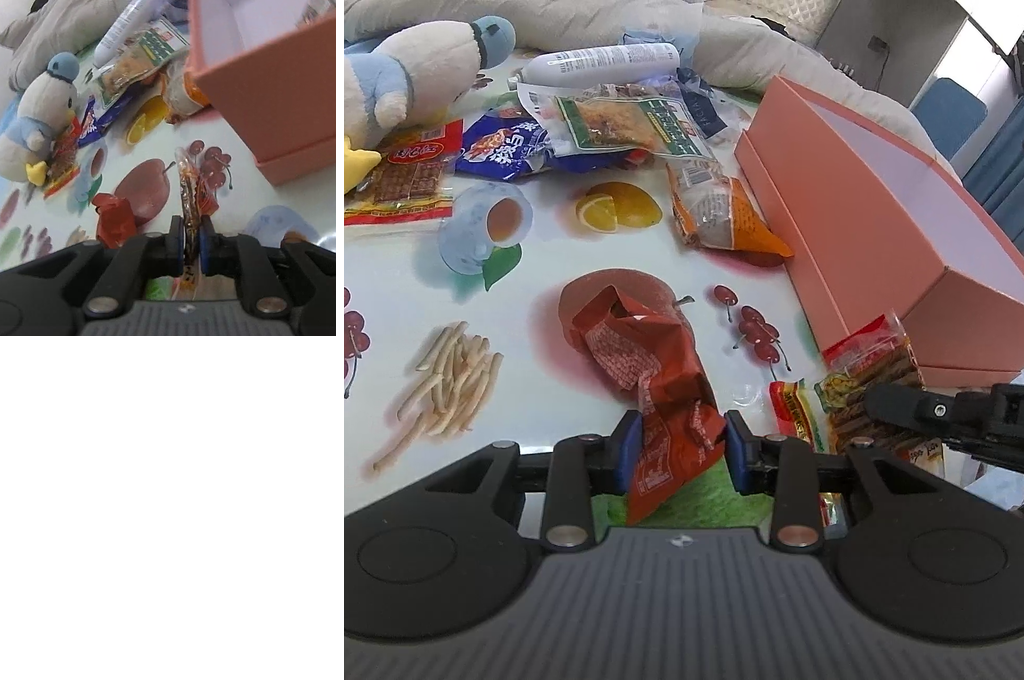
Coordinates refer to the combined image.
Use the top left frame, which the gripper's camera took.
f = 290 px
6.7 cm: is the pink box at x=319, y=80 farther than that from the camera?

yes

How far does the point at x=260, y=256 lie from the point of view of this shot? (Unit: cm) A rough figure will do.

8

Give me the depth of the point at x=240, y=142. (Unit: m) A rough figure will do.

0.26

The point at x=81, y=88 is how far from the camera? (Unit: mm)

614

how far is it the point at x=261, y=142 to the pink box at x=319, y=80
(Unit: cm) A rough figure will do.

6

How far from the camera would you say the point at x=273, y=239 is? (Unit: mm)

192

